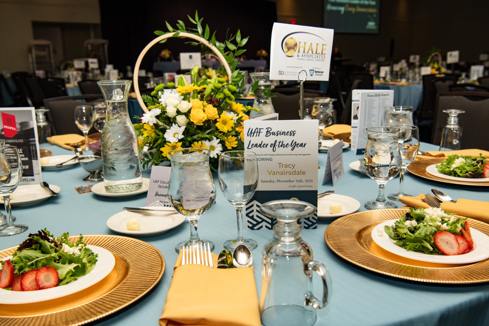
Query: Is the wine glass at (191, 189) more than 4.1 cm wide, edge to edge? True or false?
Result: true
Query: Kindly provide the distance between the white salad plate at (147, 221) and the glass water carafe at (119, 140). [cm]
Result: 27.6
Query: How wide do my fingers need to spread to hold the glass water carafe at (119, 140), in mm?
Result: 86
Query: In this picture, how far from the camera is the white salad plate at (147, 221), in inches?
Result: 51.2
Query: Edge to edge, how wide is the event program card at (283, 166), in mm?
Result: 148
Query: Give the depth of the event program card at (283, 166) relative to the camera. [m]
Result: 1.262
